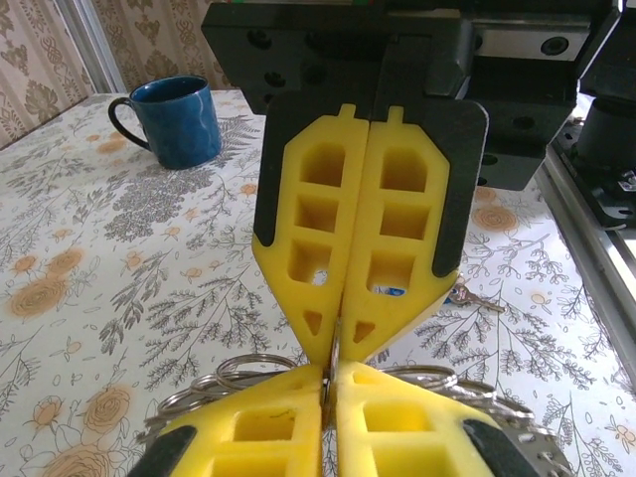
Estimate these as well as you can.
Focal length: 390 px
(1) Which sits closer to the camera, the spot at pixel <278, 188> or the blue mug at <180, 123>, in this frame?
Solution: The spot at pixel <278, 188>
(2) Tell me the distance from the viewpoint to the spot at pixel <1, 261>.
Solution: 35.9 centimetres
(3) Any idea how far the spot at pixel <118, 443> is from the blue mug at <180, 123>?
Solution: 32.3 centimetres
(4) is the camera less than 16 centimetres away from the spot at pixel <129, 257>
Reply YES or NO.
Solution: NO
